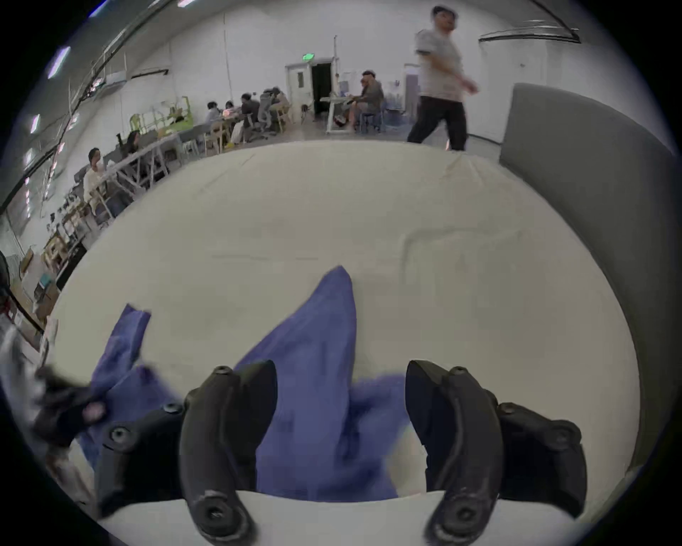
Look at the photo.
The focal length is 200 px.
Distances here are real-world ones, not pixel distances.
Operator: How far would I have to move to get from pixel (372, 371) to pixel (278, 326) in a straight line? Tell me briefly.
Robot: Roughly 113mm in a straight line.
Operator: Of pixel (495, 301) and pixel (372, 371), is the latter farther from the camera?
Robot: No.
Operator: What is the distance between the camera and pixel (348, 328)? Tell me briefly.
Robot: 206mm or so.
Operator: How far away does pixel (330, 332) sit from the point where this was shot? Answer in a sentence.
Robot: I'd say 204mm.
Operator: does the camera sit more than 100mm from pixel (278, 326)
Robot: Yes.
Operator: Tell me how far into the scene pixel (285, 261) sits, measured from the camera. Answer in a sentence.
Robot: It's roughly 289mm from the lens.
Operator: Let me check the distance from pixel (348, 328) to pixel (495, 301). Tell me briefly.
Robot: Roughly 209mm.
